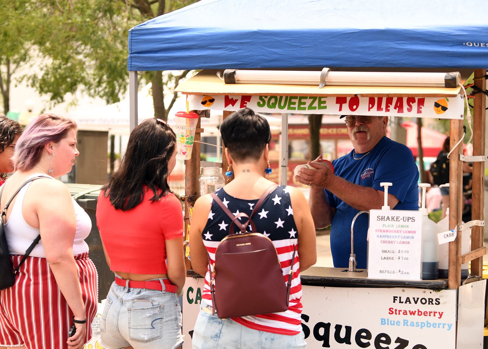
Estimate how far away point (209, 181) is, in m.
6.609
